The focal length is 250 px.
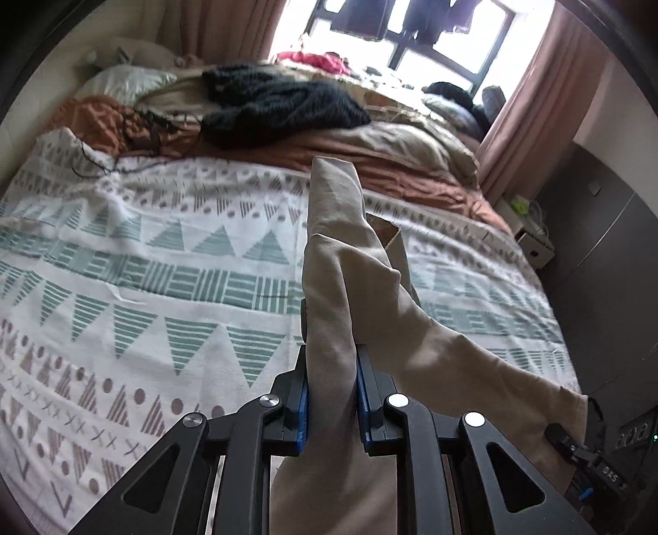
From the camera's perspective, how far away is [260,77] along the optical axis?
614 mm

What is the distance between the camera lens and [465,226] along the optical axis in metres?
0.594

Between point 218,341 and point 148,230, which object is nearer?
point 218,341

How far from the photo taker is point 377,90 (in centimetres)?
109.2

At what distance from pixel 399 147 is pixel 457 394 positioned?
0.738m

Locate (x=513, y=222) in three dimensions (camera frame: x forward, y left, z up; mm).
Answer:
(1096, -999, 353)

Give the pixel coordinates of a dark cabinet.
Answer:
[609,247]

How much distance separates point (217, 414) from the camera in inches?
8.35

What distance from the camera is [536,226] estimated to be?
1128mm

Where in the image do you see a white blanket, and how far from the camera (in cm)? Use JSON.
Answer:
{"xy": [165, 288], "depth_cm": 26.9}

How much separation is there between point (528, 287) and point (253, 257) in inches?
28.21

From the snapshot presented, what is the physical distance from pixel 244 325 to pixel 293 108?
0.544 meters

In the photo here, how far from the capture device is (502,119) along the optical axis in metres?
0.918

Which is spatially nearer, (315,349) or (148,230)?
(315,349)

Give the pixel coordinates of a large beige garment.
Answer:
[350, 288]

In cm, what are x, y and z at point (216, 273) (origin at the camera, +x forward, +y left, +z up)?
(30.7, 14.9, 1.7)

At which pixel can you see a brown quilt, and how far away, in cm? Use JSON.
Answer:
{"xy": [388, 155], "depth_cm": 64.1}

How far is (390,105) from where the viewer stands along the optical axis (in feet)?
3.376

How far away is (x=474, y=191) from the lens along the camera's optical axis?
2.821 feet

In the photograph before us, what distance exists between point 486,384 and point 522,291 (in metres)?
0.551

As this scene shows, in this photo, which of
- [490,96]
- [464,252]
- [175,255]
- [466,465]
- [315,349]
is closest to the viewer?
[466,465]
